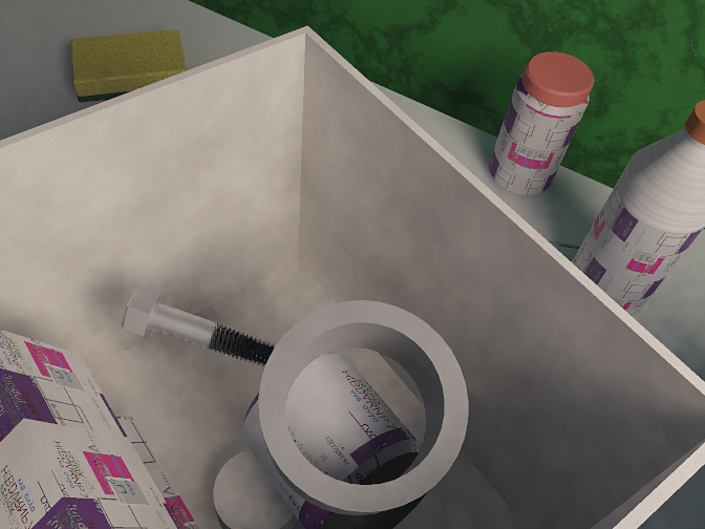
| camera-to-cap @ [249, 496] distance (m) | 0.421 |
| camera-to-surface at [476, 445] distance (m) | 0.459 |
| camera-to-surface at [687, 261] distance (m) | 0.607 |
